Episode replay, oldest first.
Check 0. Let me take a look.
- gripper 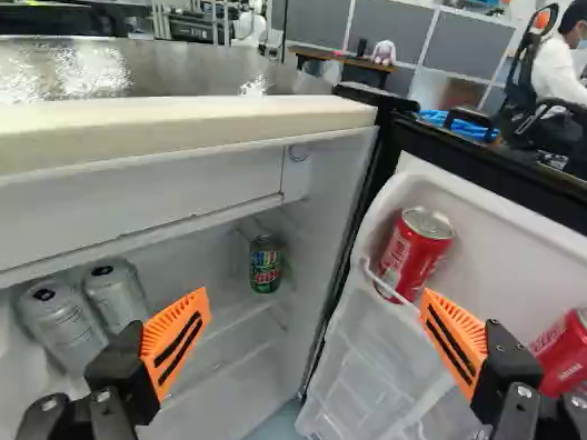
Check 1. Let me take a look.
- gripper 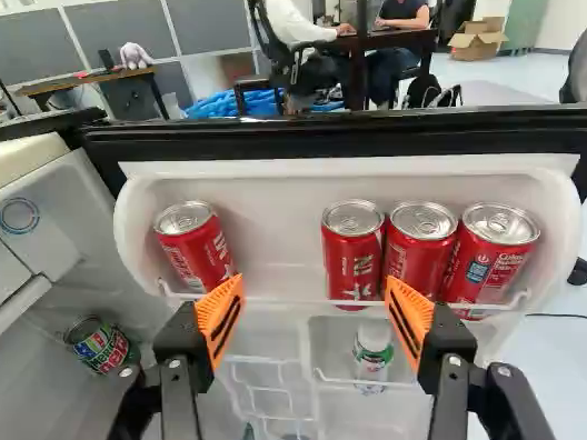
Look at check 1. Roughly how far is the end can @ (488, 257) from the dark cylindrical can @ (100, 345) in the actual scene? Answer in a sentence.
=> Taking depth into account, the end can @ (488, 257) and the dark cylindrical can @ (100, 345) are 52.4 centimeters apart.
